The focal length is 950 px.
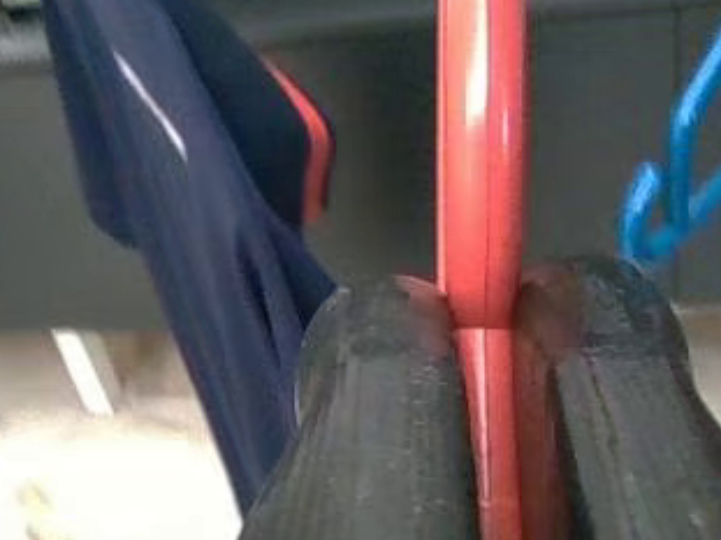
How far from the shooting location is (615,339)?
0.249ft

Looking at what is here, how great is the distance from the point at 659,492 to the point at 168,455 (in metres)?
1.129

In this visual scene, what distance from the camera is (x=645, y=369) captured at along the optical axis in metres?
0.072

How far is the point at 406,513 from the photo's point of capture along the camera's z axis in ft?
0.202

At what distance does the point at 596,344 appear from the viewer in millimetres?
76

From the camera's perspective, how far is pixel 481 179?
96mm

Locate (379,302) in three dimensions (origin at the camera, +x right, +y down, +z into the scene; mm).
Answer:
(2, 3, 88)

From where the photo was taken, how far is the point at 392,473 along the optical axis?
0.064 m

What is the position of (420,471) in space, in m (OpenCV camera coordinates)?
(0.004, 0.014, 0.064)

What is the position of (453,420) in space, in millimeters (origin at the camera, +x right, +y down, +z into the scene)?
(7, 11, 71)

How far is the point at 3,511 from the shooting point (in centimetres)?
112.4

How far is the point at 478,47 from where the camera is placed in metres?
0.095

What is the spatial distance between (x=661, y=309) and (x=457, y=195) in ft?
0.083

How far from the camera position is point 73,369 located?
1.220 m
